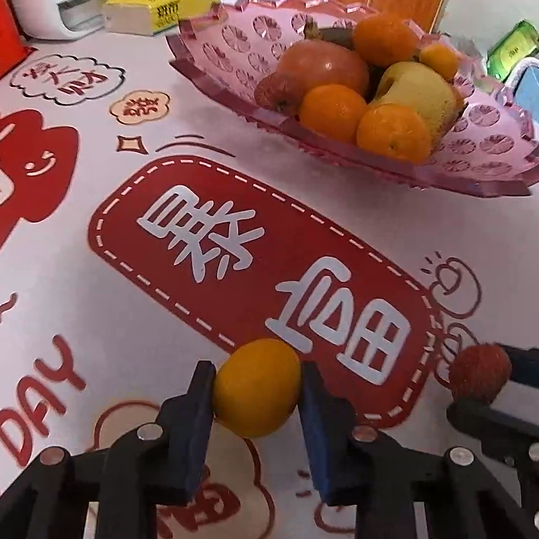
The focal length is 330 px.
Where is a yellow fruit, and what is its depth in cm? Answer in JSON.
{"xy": [257, 385], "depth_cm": 10.2}
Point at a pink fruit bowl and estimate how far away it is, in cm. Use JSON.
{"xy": [491, 154], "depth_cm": 17.0}
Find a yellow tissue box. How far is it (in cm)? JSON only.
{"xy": [153, 14], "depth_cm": 27.0}
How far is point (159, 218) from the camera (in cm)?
18.1
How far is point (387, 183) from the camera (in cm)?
20.3
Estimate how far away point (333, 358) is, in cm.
15.1
